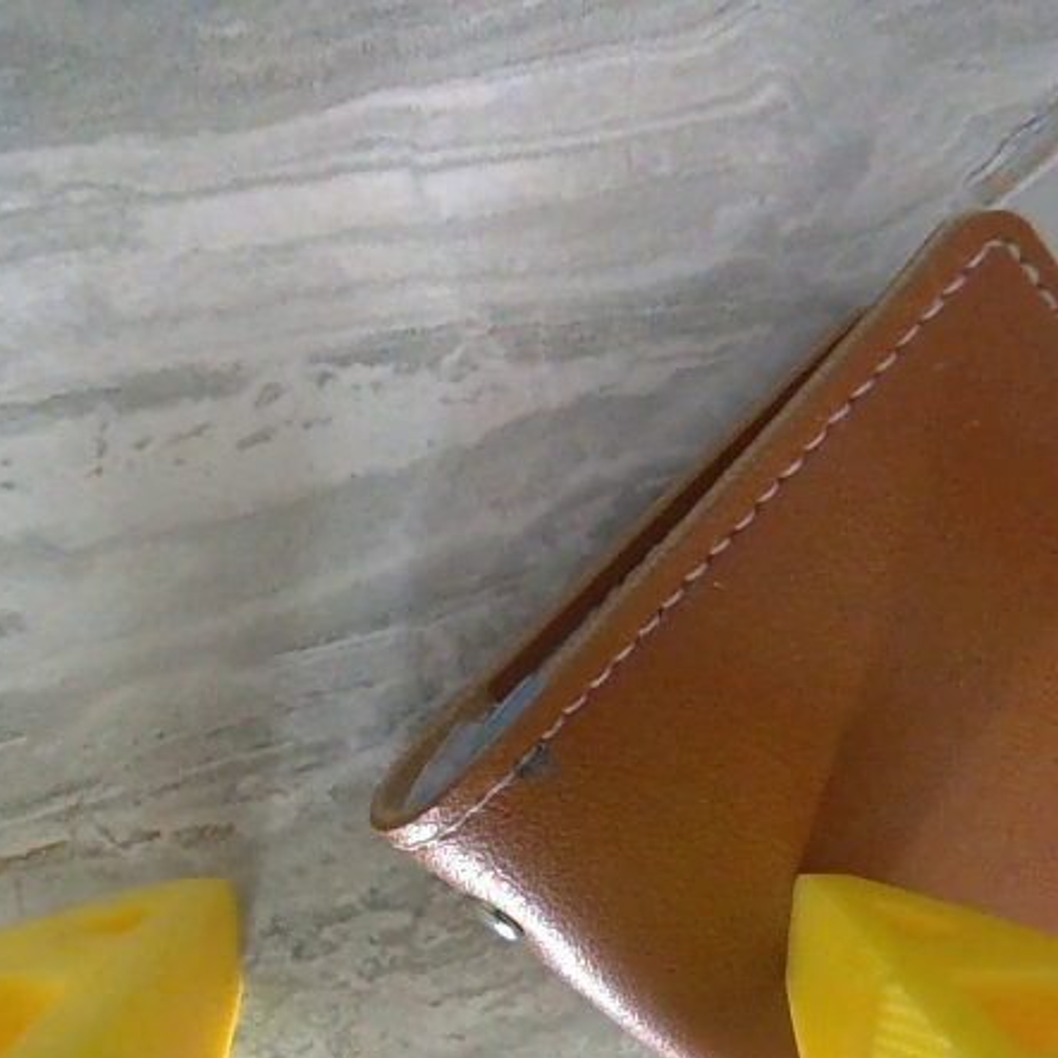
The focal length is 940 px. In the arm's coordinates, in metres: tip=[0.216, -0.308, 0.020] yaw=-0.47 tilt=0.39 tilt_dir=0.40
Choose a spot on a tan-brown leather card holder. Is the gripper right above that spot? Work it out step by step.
Tan-brown leather card holder: at (958, 560)
Where the gripper would land: (509, 927)
Error right in the image ~ 0.038 m
Error up in the image ~ 0.037 m
Image right, in the arm's axes = (cos(yaw), sin(yaw)) = (cos(-0.47), sin(-0.47)) = (0.892, -0.453)
Image up, in the arm's axes = (-sin(yaw), cos(yaw)) = (0.453, 0.892)
Move = error right * image right + error up * image up = 0.038 * (0.892, -0.453) + 0.037 * (0.453, 0.892) = (0.051, 0.016) m
Goal = tip + move = (0.216, -0.308) + (0.051, 0.016) = (0.267, -0.292) m
Distance to move = sqrt(0.051**2 + 0.016**2) = 0.053 m
Lined up (within 0.02 m)? 0.053 >= 0.02, so no
